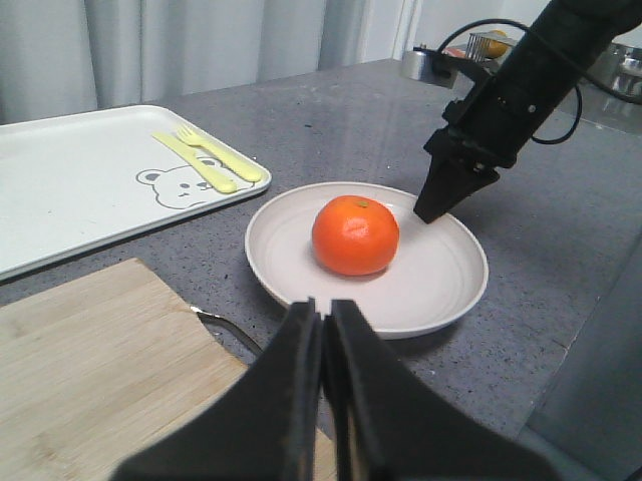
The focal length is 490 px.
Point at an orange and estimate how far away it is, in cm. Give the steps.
Pixel: (355, 229)
Edges: (312, 235), (398, 235)
Size in the image = 398 - 312 = 86 px
True size ≈ 7.2 cm
Depth = focal length · true size / size in the image = 490 · 7.2 / 86 = 41.0 cm
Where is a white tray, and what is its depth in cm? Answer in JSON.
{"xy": [87, 179], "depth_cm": 51.5}
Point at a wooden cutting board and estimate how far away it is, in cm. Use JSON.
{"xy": [110, 363], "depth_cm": 31.0}
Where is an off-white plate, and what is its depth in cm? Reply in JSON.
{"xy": [435, 278], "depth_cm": 42.6}
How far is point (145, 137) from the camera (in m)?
0.620
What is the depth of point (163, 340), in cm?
33.1
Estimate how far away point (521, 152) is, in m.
0.763
